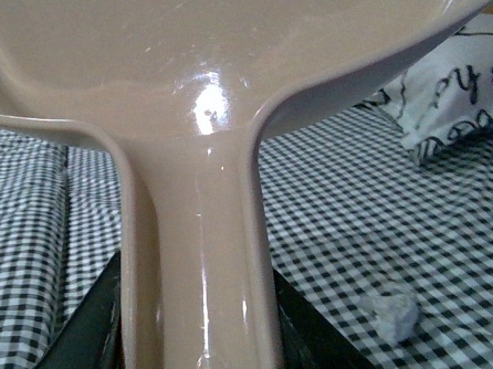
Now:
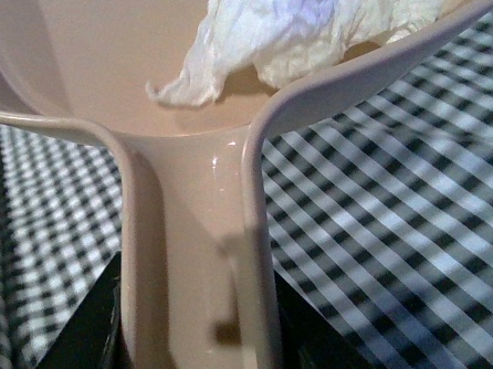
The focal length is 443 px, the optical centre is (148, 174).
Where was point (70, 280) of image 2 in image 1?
hidden
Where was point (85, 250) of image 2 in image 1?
hidden
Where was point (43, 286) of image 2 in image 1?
hidden
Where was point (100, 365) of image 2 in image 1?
on the gripper
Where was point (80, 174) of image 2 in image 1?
hidden
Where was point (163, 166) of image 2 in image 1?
moved
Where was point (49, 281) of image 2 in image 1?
hidden
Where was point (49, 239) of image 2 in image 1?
hidden
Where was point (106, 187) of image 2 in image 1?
hidden
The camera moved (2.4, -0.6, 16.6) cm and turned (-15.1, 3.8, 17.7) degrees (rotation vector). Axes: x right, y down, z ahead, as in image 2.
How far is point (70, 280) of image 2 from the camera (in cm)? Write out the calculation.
Match in image 1: hidden, so can't triangulate
Depth ≈ 38.6 cm
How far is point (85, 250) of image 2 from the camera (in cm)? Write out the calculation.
Match in image 1: hidden, so can't triangulate
Depth ≈ 40.2 cm
